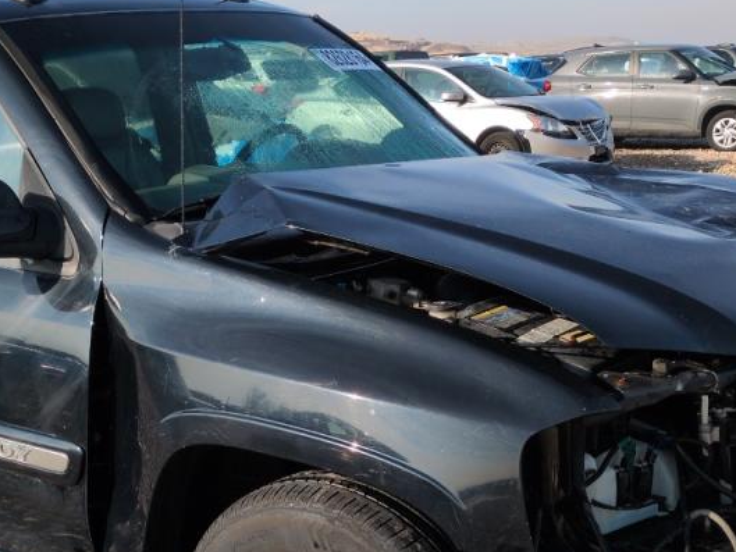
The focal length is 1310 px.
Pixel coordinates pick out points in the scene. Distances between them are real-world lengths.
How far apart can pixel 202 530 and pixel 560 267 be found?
1.11m

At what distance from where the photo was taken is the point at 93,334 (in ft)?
10.1

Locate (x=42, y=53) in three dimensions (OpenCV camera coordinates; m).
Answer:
(-0.84, -0.57, 3.44)

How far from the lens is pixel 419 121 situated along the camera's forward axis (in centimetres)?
426

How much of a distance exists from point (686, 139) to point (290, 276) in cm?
1861

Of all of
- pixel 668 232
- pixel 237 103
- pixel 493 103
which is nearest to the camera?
pixel 668 232

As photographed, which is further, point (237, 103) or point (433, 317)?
point (237, 103)

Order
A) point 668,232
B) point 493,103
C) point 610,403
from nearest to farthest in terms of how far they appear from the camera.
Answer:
point 610,403 → point 668,232 → point 493,103

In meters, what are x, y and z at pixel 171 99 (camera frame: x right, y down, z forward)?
(-0.54, -0.48, 3.63)

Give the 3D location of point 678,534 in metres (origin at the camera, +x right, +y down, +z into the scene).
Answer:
(0.67, 0.56, 2.85)

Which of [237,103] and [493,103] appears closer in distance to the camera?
[237,103]

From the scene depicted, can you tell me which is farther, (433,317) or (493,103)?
(493,103)

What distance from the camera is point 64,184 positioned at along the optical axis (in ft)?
10.5

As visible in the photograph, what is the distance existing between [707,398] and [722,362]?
90mm

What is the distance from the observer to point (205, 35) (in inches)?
155

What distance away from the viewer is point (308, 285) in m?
2.87

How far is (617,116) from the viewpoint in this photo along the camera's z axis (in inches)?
827

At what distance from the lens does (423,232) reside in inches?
117

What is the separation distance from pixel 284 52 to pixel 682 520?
1980 mm

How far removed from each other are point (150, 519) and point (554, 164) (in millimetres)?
1634

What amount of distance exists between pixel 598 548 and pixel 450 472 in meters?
0.38

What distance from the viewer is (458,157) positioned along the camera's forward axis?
13.1ft

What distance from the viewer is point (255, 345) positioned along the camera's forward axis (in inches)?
113
